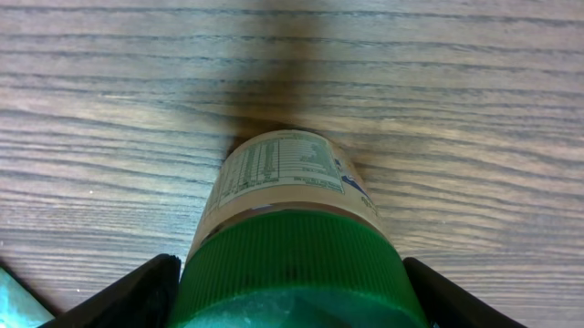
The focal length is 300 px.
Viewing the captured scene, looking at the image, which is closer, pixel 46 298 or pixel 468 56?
pixel 468 56

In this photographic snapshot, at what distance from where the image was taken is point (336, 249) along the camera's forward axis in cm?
7.2

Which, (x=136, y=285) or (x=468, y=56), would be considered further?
(x=468, y=56)

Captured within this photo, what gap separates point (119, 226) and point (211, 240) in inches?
3.69

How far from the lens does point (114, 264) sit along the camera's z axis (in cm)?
16.1

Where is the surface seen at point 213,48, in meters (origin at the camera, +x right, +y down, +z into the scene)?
(-0.029, -0.044, 0.113)

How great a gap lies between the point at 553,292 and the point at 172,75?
0.248 metres

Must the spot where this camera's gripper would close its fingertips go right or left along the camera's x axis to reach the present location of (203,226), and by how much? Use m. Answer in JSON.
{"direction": "left", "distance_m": 0.027}

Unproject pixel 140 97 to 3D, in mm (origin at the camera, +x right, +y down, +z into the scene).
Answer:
(-61, -27, 121)

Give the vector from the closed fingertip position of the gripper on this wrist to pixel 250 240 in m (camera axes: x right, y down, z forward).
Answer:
(-0.010, -0.015, -0.020)

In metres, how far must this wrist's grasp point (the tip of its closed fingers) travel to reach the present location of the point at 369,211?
0.032

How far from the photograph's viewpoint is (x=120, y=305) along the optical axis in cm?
6.5

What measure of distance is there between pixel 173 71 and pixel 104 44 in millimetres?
27

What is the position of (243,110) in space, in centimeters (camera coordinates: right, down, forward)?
(-1.9, -2.2, 12.5)

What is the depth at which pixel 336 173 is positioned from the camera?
10.6 centimetres

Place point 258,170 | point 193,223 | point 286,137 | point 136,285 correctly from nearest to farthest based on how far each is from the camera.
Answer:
point 136,285 → point 258,170 → point 286,137 → point 193,223

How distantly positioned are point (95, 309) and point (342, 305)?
5.2 centimetres

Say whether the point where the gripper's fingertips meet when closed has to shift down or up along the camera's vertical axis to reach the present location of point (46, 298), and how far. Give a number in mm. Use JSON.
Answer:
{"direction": "down", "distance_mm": 44}

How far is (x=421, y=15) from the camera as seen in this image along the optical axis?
0.110 metres

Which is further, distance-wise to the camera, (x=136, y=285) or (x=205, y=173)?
(x=205, y=173)

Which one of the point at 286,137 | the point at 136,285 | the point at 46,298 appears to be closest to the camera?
the point at 136,285

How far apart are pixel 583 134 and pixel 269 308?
162mm

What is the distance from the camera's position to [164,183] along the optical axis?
5.48 inches

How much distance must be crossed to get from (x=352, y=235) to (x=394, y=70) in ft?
0.244

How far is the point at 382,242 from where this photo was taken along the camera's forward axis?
8.4 centimetres

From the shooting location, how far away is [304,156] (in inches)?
4.39

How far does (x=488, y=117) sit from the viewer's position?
12.9 centimetres
